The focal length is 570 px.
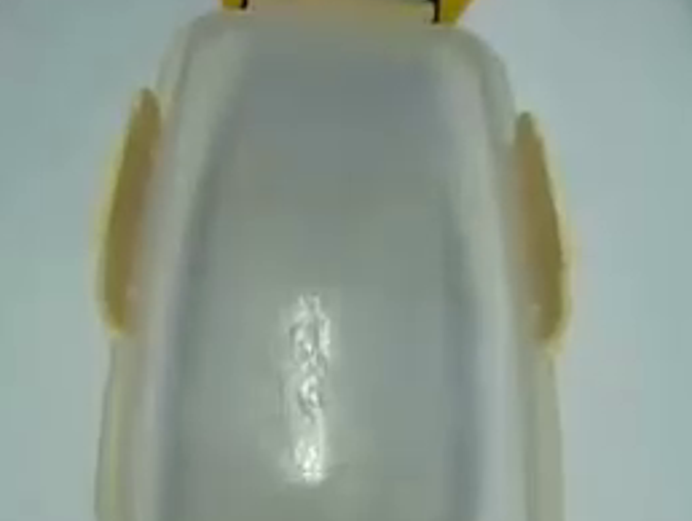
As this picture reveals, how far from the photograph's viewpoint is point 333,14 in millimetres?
180

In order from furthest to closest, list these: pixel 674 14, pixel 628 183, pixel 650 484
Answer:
pixel 674 14, pixel 628 183, pixel 650 484

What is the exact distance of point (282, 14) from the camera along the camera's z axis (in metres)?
0.178

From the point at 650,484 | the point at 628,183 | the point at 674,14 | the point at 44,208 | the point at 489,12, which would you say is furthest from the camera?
the point at 674,14

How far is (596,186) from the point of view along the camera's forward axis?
0.256 meters

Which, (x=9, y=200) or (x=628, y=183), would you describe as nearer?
(x=9, y=200)

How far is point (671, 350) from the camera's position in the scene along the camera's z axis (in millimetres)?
220

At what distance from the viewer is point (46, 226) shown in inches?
8.69

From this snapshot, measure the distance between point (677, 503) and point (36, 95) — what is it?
35.6 centimetres

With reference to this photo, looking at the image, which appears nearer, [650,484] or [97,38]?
[650,484]

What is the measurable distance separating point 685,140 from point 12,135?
0.360m

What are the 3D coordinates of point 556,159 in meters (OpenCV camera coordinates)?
(0.101, -0.051, 0.260)

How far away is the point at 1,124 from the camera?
0.246 metres

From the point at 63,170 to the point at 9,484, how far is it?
5.48 inches

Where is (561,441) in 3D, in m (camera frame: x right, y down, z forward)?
(0.082, 0.066, 0.195)

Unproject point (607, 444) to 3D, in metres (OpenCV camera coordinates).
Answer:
(0.104, 0.069, 0.199)

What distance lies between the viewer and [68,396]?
0.189m

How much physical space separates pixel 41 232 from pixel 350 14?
15.3 centimetres

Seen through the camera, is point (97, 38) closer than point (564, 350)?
No

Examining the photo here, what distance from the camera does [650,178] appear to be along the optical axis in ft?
0.867

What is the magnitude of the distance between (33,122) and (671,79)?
0.367 metres

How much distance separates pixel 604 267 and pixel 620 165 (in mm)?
65

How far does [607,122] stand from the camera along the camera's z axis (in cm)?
27.8
